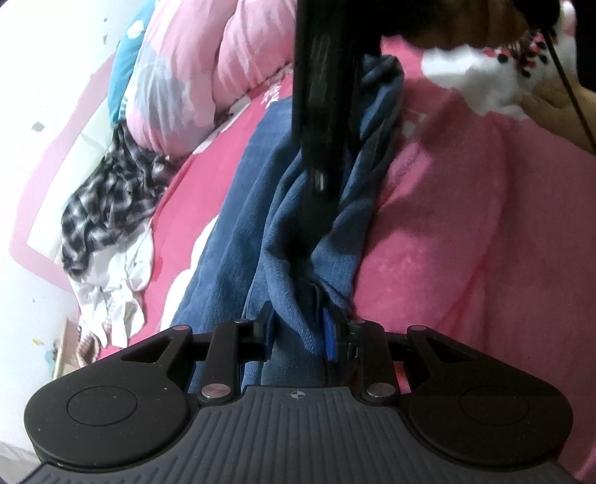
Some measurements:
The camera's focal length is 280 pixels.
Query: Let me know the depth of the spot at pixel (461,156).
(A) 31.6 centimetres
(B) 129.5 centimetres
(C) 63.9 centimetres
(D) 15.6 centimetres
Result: D
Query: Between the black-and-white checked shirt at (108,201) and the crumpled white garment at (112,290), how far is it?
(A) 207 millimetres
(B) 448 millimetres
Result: A
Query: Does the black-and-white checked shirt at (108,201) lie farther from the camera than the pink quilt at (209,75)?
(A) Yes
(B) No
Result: A
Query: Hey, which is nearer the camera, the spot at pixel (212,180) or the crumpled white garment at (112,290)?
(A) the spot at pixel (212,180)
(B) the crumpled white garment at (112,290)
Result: A
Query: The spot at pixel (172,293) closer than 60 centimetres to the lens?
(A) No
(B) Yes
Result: B
